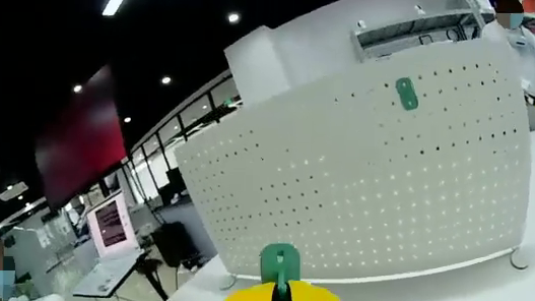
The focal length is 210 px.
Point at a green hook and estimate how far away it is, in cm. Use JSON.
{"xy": [280, 264], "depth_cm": 12.6}
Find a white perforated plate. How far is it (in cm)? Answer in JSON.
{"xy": [359, 185], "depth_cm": 31.6}
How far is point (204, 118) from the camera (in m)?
3.958
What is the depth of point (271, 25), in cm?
240.0
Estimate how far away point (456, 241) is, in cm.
26.7
